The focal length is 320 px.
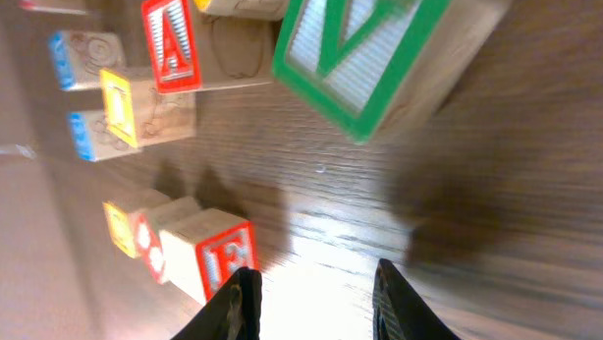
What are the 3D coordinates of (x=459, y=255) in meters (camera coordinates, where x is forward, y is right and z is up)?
(0.085, 0.043, -0.023)

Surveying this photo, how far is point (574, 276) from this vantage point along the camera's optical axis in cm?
6.9

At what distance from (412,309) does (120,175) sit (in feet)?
0.867

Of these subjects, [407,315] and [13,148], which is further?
[13,148]

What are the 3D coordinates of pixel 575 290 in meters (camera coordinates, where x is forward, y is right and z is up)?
(0.069, 0.061, -0.027)

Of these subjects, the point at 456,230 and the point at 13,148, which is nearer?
the point at 456,230

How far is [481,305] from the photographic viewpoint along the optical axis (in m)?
0.085

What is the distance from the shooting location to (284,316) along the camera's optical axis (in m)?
0.152

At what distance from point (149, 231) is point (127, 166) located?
0.110 meters

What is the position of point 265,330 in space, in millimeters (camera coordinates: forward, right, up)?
(168, -19, -85)

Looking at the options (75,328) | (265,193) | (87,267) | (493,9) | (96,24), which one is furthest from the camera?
(75,328)

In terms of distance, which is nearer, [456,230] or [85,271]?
[456,230]

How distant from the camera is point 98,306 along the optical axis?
0.532m

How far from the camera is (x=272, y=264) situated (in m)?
0.147

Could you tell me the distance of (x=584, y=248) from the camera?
6.6 cm

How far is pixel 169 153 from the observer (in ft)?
0.626

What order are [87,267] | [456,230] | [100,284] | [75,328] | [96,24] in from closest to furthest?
[456,230]
[96,24]
[100,284]
[87,267]
[75,328]

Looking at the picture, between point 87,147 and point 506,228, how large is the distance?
0.222 metres

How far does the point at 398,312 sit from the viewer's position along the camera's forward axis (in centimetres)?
6.6

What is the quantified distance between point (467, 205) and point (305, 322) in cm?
9.4

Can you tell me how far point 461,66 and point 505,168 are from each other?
0.026m

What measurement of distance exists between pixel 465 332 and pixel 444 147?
0.178 ft

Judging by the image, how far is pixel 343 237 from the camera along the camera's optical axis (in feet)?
0.370
